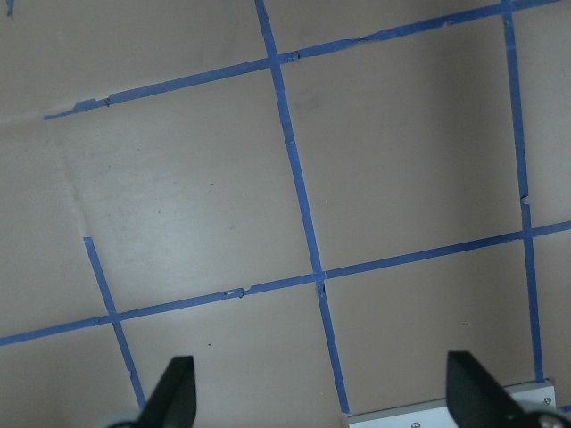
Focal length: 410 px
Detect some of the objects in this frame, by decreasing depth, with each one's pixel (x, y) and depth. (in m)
- blue tape strip: [47, 332]; 0.495 m
- blue tape strip: [551, 229]; 0.466 m
- blue tape strip: [509, 38]; 0.421 m

